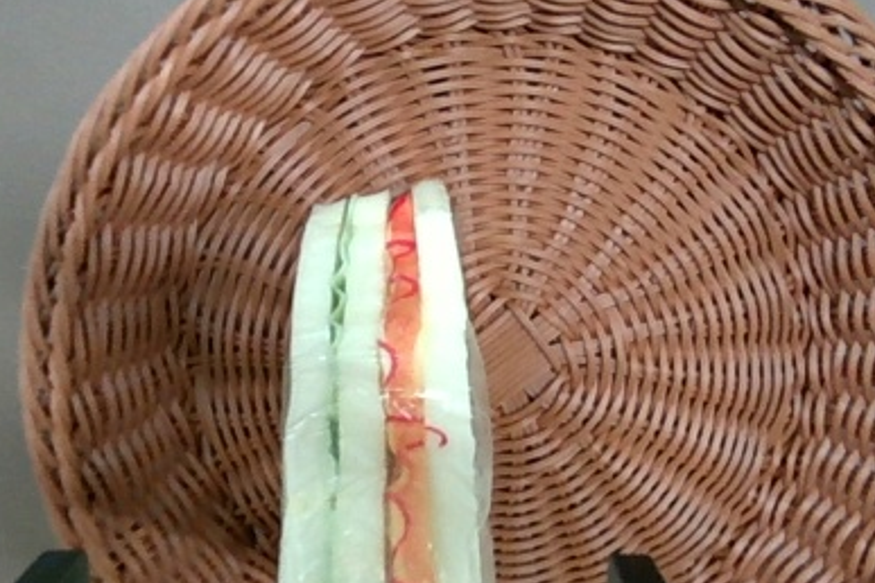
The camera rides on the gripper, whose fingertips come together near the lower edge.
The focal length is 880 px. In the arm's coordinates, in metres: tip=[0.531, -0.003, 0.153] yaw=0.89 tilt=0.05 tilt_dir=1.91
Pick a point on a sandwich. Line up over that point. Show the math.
Sandwich: pixel (380, 457)
Spot straight below the gripper: (364, 467)
Offset right in the image ≈ 0.004 m
Offset up in the image ≈ 0.002 m
Image right, in the arm's axes = (cos(yaw), sin(yaw)) = (cos(0.89), sin(0.89)) = (0.629, 0.777)
Image up, in the arm's axes = (-sin(yaw), cos(yaw)) = (-0.777, 0.629)
Move = offset right * image right + offset up * image up = 0.004 * (0.629, 0.777) + 0.002 * (-0.777, 0.629) = (0.001, 0.004) m
New position = tip + move = (0.531, -0.003) + (0.001, 0.004) = (0.532, 0.001) m
Distance to move = sqrt(0.001^2 + 0.004^2) = 0.004 m
Lined up already (within 0.02 m)? 0.004 < 0.02, so yes
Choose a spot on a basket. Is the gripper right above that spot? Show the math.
Basket: pixel (776, 276)
Spot straight below the gripper: (364, 467)
Offset right in the image ≈ 0.139 m
Offset up in the image ≈ 0.037 m
Image right, in the arm's axes = (cos(yaw), sin(yaw)) = (cos(0.89), sin(0.89)) = (0.629, 0.777)
Image up, in the arm's axes = (-sin(yaw), cos(yaw)) = (-0.777, 0.629)
Move = offset right * image right + offset up * image up = 0.139 * (0.629, 0.777) + 0.037 * (-0.777, 0.629) = (0.059, 0.131) m
New position = tip + move = (0.531, -0.003) + (0.059, 0.131) = (0.590, 0.128) m
Distance to move = sqrt(0.059^2 + 0.131^2) = 0.144 m
Lined up (within 0.02 m)? 0.144 >= 0.02, so no
